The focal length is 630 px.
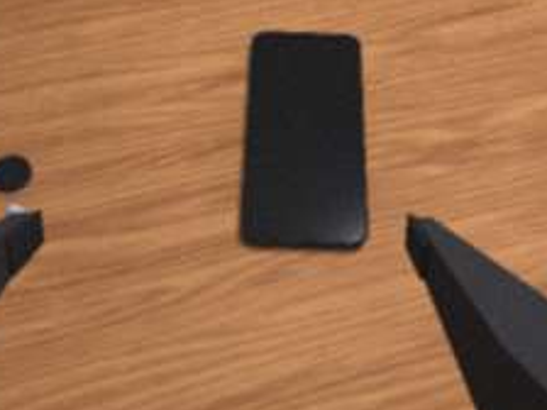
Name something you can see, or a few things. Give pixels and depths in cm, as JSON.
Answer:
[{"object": "coin", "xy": [10, 174], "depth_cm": 35.4}, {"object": "phone", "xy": [306, 142], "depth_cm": 35.9}]

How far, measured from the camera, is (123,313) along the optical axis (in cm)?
32.5

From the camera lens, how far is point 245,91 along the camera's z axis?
38.2cm

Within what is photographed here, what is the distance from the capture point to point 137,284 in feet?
1.088

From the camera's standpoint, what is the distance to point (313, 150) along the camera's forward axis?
1.171 ft

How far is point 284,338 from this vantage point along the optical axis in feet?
1.055

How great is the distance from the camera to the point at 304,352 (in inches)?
12.55

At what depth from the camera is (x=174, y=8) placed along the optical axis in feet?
1.339
